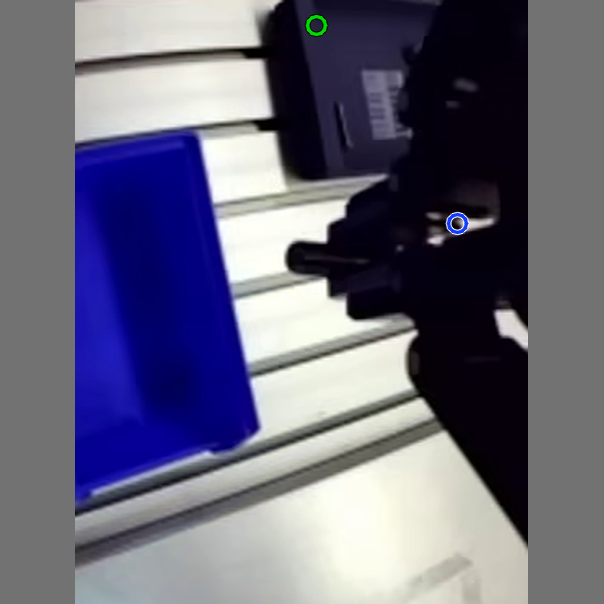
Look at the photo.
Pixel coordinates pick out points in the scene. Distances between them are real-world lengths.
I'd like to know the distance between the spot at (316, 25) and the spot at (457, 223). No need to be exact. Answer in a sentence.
The spot at (316, 25) and the spot at (457, 223) are 302 mm apart.

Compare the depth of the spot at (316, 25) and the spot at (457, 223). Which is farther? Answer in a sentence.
Between the spot at (457, 223) and the spot at (316, 25), the one that lies farther from the camera is the spot at (316, 25).

